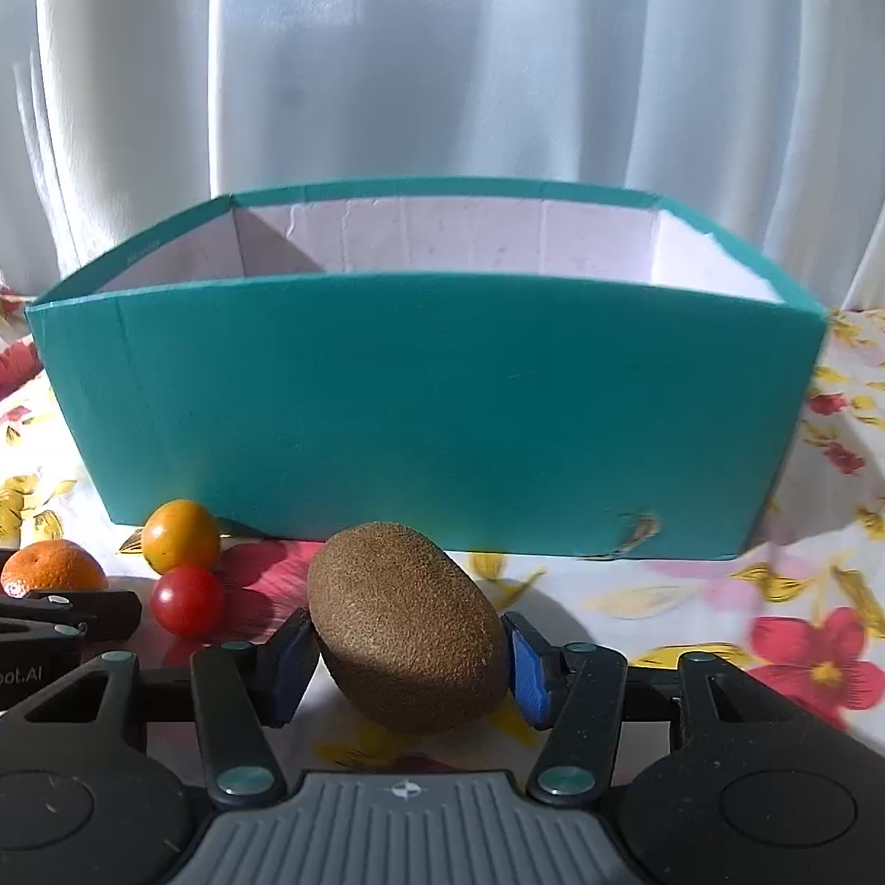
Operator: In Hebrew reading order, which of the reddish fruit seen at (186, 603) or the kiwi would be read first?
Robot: the kiwi
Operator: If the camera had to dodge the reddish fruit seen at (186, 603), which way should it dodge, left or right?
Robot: right
